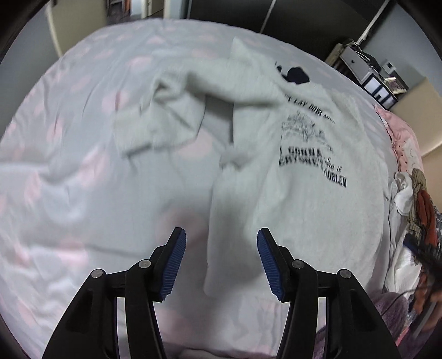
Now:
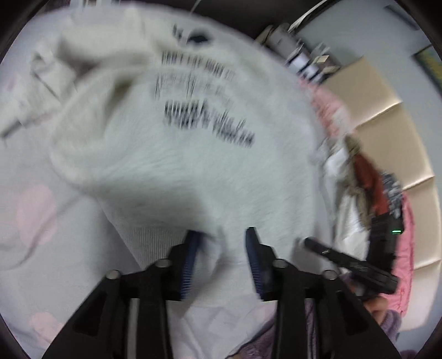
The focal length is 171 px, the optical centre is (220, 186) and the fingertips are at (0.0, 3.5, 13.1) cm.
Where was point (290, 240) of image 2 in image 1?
[360, 266]
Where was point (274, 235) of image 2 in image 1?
[351, 261]
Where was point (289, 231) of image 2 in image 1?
[361, 258]
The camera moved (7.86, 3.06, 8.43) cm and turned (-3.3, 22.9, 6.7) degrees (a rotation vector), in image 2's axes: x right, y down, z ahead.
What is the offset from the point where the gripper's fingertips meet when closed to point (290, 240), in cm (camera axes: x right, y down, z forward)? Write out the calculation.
Match in image 1: (360, 266)
Lens distortion: too large to triangulate
Depth ≈ 28.1 cm
Right of the camera ≈ 12.8 cm
Down from the camera ≈ 9.9 cm
From the fingertips = (right, down, depth) - fingertips = (12.8, 9.9, 28.1) - (0.0, 3.5, 13.1) = (12.8, 6.4, 15.0) cm
If I closed now, would that point be between the fingertips? no
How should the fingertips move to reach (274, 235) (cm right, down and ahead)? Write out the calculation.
Match in image 1: (351, 261)
Lens distortion: too large to triangulate
Depth ≈ 26.2 cm
Right of the camera ≈ 8.8 cm
Down from the camera ≈ 8.0 cm
From the fingertips = (right, down, depth) - fingertips = (8.8, 8.0, 26.2) - (0.0, 3.5, 13.1) = (8.8, 4.5, 13.1) cm
If I closed now, would that point be between the fingertips? no
